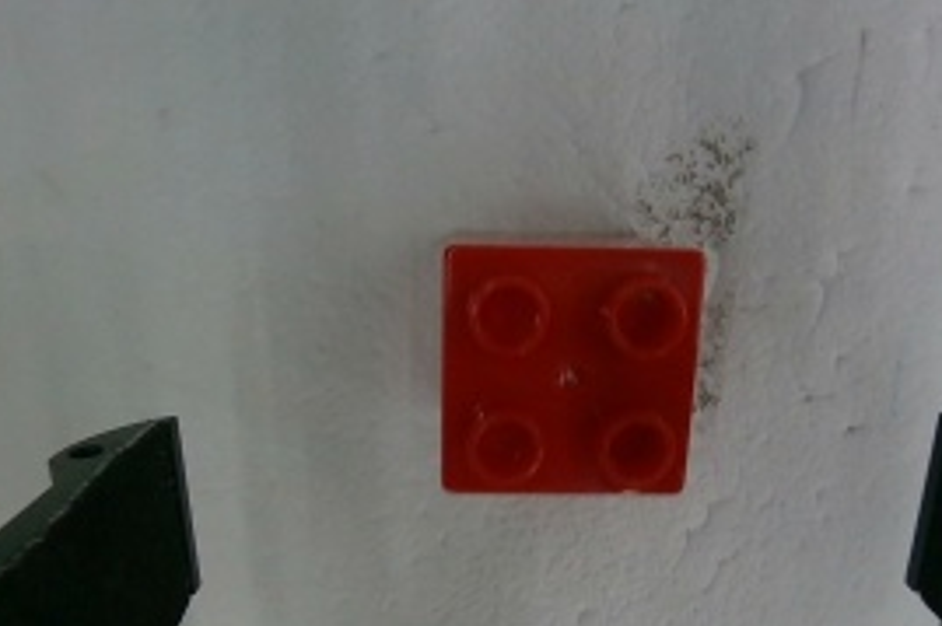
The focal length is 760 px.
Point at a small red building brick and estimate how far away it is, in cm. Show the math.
Pixel: (572, 368)
Endpoints: (442, 367), (695, 367)
Span in the image = 695 − 442 = 253 px
Real span ≈ 3.1 cm
Distance from the camera = focal length × real span ÷ span in the image = 760 × 3.1 ÷ 253 = 9.3 cm
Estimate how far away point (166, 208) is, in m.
0.126
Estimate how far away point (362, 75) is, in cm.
12.1
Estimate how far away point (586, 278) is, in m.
0.090
